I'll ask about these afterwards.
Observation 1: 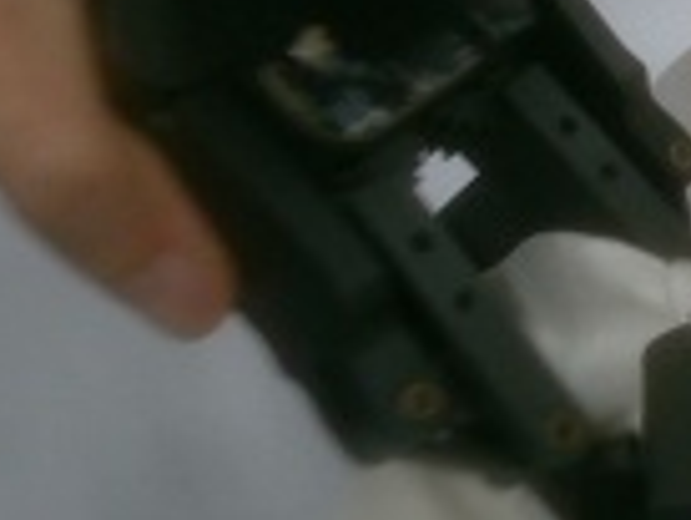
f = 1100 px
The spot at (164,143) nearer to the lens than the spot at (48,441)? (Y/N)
Y.
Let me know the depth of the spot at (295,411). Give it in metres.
0.28 m.
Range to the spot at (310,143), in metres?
0.15 m.
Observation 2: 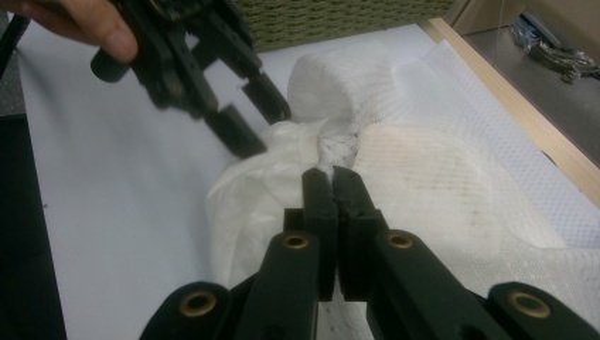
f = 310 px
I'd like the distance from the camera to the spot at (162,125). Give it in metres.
0.29 m.
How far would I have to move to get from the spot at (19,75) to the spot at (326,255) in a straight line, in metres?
0.36 m.
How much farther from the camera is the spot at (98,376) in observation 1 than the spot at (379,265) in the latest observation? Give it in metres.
0.22 m.
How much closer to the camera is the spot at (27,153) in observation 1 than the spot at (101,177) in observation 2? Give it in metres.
0.10 m.
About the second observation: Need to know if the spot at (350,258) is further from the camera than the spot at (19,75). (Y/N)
N.
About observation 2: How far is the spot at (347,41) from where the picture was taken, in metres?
0.41 m.
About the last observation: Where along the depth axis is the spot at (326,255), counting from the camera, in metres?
0.08 m.
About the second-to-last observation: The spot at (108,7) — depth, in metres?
0.15 m.
